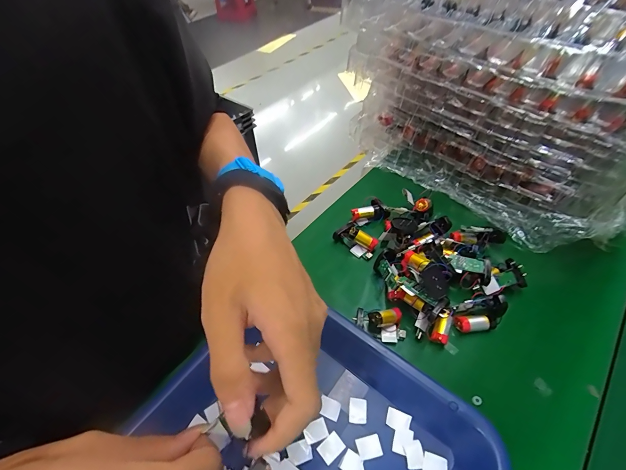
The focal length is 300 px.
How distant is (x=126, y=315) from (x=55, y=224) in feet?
0.33

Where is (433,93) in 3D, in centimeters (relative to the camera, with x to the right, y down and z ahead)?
(14.0, -16.5, 35.3)

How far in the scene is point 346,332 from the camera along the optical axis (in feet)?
0.95

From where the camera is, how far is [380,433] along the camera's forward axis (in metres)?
0.26

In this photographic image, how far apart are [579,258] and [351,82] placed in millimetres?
2031

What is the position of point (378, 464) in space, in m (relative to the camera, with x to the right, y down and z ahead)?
(0.054, 0.187, 0.248)

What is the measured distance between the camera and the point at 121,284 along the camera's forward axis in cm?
28.3

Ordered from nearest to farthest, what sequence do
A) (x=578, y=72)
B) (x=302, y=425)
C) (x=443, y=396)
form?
(x=302, y=425)
(x=443, y=396)
(x=578, y=72)

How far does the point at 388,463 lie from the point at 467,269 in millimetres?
198

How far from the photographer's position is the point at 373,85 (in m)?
0.42

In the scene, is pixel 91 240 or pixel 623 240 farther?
pixel 623 240

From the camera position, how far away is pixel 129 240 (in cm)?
28.5

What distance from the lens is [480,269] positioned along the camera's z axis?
1.058 feet

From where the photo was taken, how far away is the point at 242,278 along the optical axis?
17.6 centimetres

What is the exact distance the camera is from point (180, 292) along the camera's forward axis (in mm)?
292

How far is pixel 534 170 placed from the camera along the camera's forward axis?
1.101ft

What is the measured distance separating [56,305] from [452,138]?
45.7 cm

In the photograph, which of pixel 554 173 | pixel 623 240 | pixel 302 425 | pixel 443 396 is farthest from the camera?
pixel 623 240

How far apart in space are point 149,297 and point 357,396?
0.21 m

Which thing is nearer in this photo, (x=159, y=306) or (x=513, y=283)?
(x=159, y=306)

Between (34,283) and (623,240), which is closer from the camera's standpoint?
(34,283)

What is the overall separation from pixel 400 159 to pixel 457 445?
0.38 meters

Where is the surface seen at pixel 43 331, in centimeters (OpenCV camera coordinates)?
(-22.3, 8.0, 25.0)
